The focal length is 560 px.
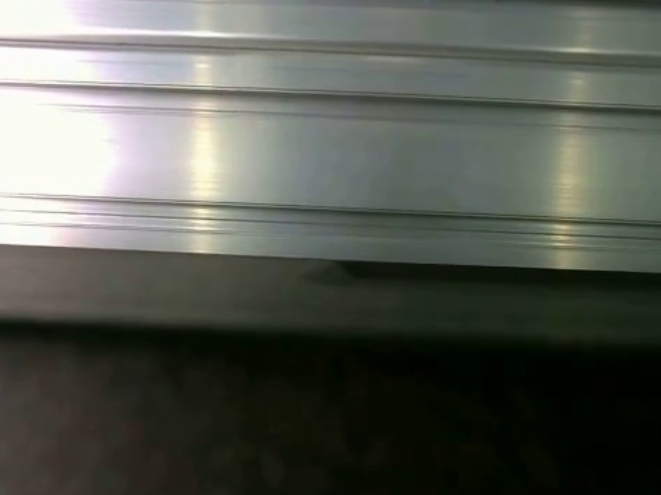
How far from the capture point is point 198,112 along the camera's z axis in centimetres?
19.9

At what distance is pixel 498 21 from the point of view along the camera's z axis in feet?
0.625

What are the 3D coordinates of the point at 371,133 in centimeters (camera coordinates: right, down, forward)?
(1.5, -4.1, 19.8)

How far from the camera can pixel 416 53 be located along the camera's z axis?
192mm

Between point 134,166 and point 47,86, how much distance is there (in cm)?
4.3

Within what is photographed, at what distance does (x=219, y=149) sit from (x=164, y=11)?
52mm

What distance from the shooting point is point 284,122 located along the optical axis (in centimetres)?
19.8

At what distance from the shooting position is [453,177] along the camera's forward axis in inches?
7.88

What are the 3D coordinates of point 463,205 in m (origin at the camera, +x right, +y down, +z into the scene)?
(0.049, -0.015, 0.202)

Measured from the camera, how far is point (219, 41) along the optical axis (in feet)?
0.639

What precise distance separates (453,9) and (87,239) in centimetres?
15.8

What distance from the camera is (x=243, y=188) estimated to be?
0.664ft

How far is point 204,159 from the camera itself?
7.91 inches

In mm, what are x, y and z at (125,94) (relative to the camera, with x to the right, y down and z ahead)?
(-74, -55, 200)

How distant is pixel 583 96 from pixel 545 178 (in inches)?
1.25

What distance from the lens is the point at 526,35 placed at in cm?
19.1

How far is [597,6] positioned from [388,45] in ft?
0.246

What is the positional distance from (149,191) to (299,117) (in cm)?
6.2
